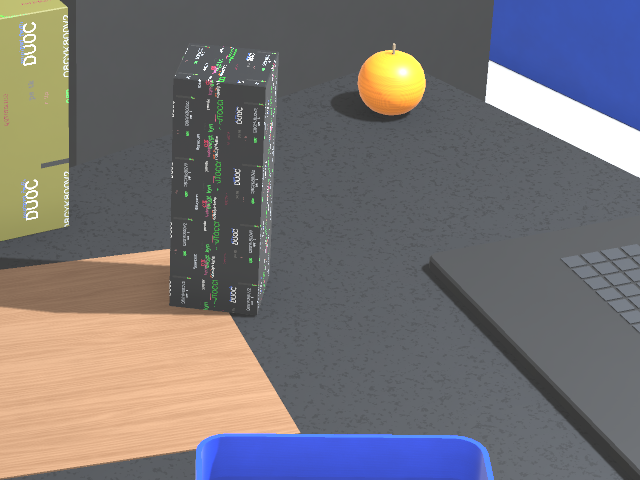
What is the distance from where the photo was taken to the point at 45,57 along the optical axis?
1.883m

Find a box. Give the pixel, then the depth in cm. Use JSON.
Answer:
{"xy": [222, 177], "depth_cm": 179.8}

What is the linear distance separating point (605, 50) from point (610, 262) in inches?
72.41

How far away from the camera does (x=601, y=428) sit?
171.3 centimetres

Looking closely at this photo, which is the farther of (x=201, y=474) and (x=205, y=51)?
(x=205, y=51)

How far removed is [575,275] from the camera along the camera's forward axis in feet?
6.270

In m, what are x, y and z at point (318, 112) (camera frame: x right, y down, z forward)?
(-0.001, -0.118, 2.185)

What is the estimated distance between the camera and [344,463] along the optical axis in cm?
165.3

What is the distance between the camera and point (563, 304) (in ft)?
6.131

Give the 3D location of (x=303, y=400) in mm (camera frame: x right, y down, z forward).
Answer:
(-12, 119, 1749)

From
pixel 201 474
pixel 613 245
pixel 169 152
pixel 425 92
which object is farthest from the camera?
pixel 425 92

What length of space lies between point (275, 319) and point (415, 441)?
241 mm

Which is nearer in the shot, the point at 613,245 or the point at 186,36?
the point at 613,245

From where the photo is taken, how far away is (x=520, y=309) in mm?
1859

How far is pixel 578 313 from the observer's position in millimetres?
1857

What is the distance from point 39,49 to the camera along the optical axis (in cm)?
187.7

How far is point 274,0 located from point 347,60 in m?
0.197

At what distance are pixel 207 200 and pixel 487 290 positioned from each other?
243 mm
